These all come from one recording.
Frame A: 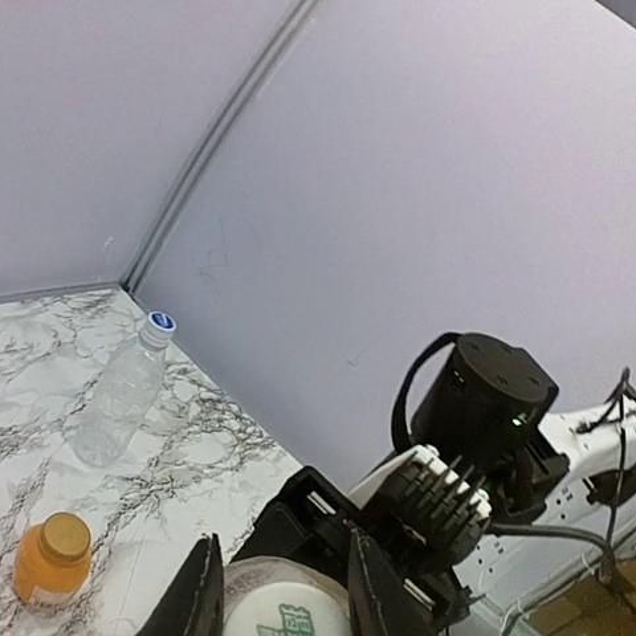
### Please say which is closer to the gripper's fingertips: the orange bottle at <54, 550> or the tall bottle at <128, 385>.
the orange bottle

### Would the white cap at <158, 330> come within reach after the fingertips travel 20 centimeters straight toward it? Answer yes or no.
no

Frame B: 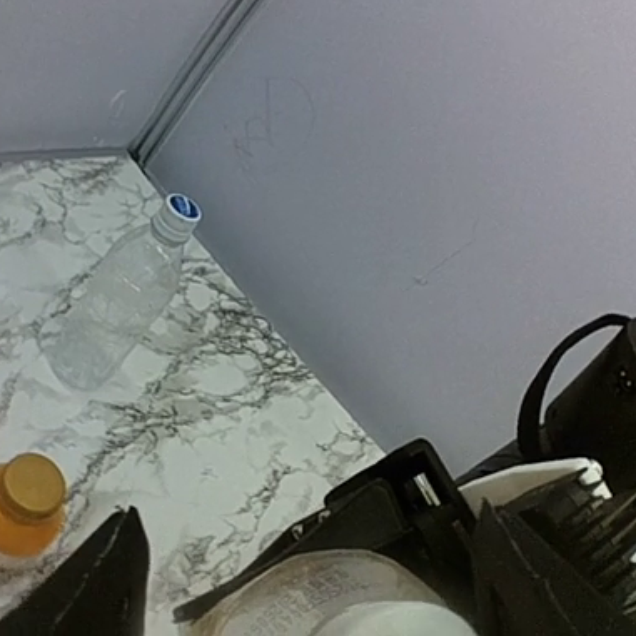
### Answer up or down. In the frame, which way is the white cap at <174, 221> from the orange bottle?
up

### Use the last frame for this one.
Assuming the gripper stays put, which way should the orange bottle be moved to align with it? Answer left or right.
right

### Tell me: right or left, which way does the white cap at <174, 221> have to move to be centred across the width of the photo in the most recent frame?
right

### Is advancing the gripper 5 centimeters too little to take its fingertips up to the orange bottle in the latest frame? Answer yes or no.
yes

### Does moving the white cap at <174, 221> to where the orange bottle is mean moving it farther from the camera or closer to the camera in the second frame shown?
closer

